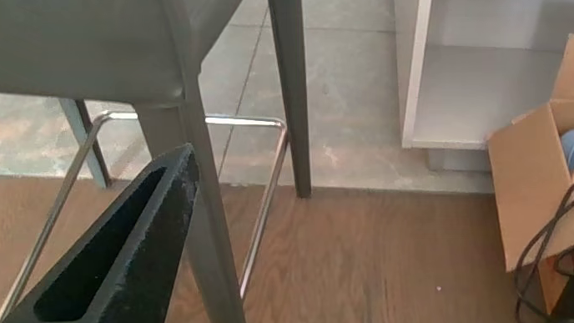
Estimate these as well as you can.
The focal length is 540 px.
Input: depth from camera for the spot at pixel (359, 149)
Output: 109.0 centimetres
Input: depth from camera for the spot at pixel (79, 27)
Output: 34.9 centimetres
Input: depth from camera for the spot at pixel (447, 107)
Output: 98.4 centimetres
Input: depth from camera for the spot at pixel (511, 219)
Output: 73.4 centimetres
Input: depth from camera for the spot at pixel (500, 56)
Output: 109.8 centimetres
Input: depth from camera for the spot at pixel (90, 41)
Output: 35.5 centimetres
